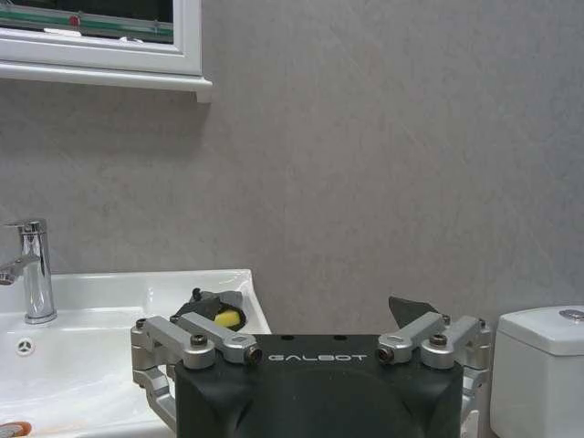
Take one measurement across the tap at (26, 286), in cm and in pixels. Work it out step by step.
Actual size: about 18.8 cm
Edges: (19, 221), (31, 323)
Size in pixels = sqrt((31 - 19)^2 + (323 - 221)^2) = 103 px
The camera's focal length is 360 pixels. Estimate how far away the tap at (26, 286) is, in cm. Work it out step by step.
Depth = focal length * actual size / size in pixels = 360 * 18.8 / 103 = 65.7 cm
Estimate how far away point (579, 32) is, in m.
0.92
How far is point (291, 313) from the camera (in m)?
0.83
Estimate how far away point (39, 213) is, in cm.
69.0
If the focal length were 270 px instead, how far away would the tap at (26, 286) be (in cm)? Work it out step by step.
Depth = focal length * actual size / size in pixels = 270 * 18.8 / 103 = 49.3 cm
